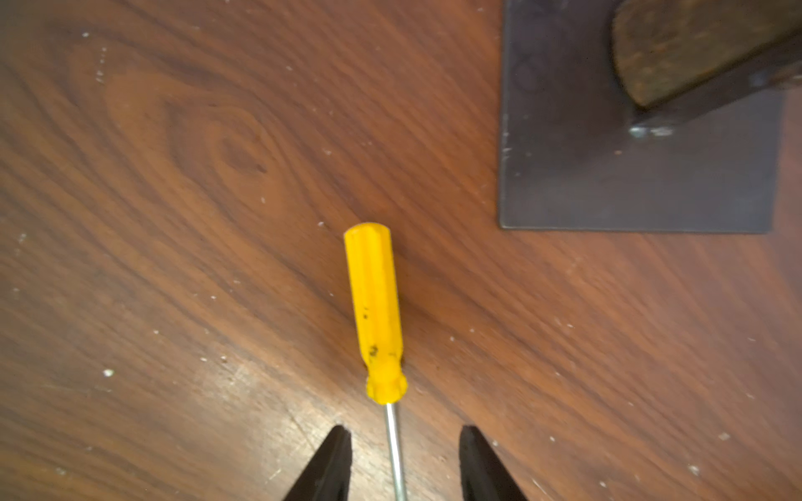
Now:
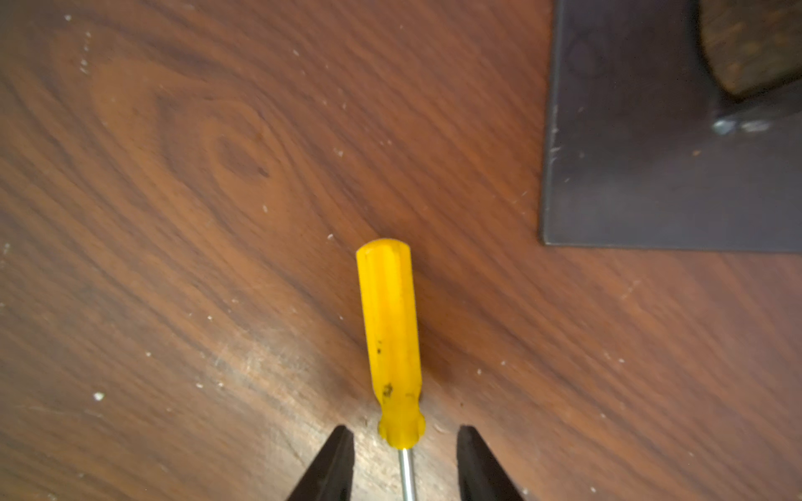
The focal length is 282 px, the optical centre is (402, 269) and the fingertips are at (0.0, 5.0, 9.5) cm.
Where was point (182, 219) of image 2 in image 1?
[188, 210]
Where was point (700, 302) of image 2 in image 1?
[630, 274]
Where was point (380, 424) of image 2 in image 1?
[367, 384]
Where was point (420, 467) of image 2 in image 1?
[403, 425]
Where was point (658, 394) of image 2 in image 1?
[601, 353]
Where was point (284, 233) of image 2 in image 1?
[280, 221]
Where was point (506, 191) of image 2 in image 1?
[468, 184]
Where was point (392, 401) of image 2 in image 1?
[378, 360]
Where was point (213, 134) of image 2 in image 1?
[217, 136]
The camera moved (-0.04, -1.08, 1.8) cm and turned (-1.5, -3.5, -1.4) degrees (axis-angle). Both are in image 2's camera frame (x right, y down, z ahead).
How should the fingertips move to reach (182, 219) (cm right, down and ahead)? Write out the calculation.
In image 1: (188, 210)
Lens distortion: small
Without the rotation = (188, 210) rotated by (1.5, 3.5, 1.4) degrees = (214, 200)
Parallax in x = 214 − 182 = 32 px
Pixels from centre = 214 − 402 = -188 px
Depth = (focal length × move right − pixels from centre × move ahead) ÷ parallax = (282 × (-0.04) − (-188) × 1.8) ÷ 32 = (-11.28 − (-338.4)) ÷ 32 = 327.12 ÷ 32 = 10.2 cm
Right of the camera = (x − centre x) × depth ÷ focal length = (182 − 402) × 10.2 ÷ 282 = -8.0 cm
Down from the camera = (y − centre y) × depth ÷ focal length = (219 − 269) × 10.2 ÷ 282 = -1.8 cm
From the fingertips = (right, down, depth) − fingertips = (-8.0, -1.8, 10.2) − (0.0, 5.0, 9.5) = (-8.0, -6.8, 0.7) cm
Would closing now pinch that exact spot? no
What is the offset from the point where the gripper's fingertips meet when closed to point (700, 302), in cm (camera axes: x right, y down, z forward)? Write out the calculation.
In image 1: (630, 274)
Lens distortion: small
Without the rotation = (630, 274) rotated by (1.5, 3.5, 1.4) degrees = (660, 273)
Parallax in x = 660 − 700 = -40 px
Pixels from centre = 660 − 402 = 258 px
Depth = (focal length × move right − pixels from centre × move ahead) ÷ parallax = (282 × (-0.04) − 258 × 1.8) ÷ (-40) = (-11.28 − 464.4) ÷ (-40) = -475.68 ÷ (-40) = 11.9 cm
Right of the camera ≈ 12.7 cm
Down from the camera ≈ 1.2 cm
From the fingertips = (right, down, depth) − fingertips = (12.7, 1.2, 11.9) − (0.0, 5.0, 9.5) = (12.7, -3.8, 2.4) cm
Would closing now pinch that exact spot? no
